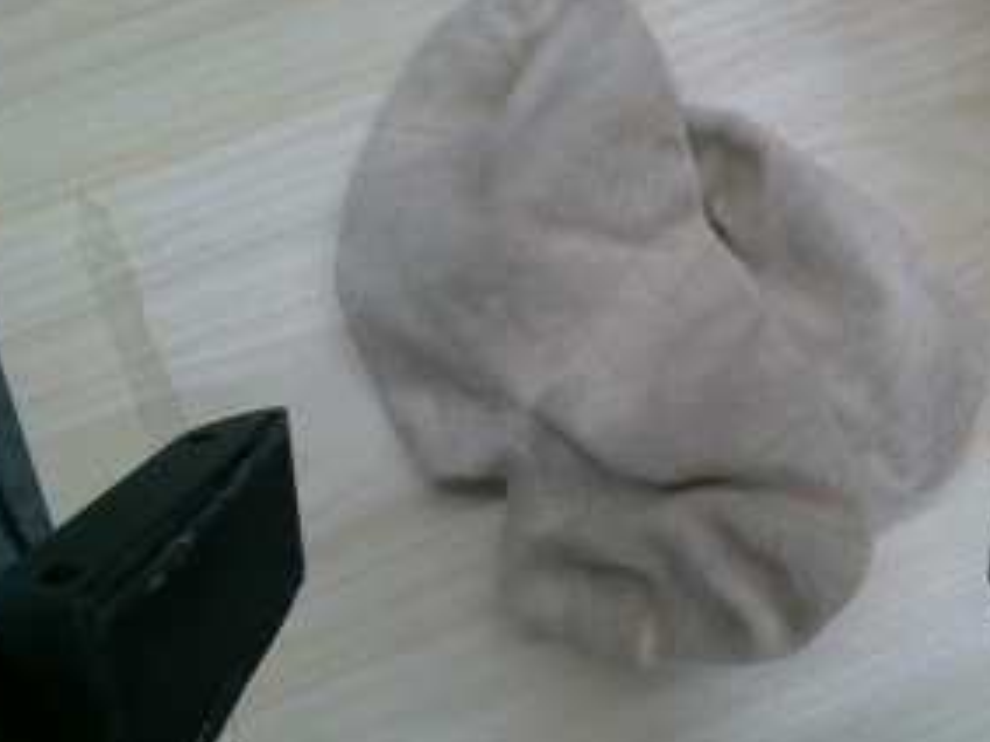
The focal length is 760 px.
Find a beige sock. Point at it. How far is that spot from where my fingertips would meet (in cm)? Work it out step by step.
Where the fingertips would meet: pixel (641, 453), depth ≈ 11.4 cm
Beige sock: pixel (659, 383), depth ≈ 17.4 cm
Ahead = object depth - fingertip depth = 17.4 - 11.4 = 6.0 cm
Right of the fingertips ≈ 0.9 cm
Down from the fingertips ≈ -1.2 cm
Straight-line distance = √(ahead² + right² + down²) = √(6.0² + 0.9² + (-1.2)²) = 6.2 cm
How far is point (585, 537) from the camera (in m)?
0.17
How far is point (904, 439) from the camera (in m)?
0.18
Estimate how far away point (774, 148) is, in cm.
18.3
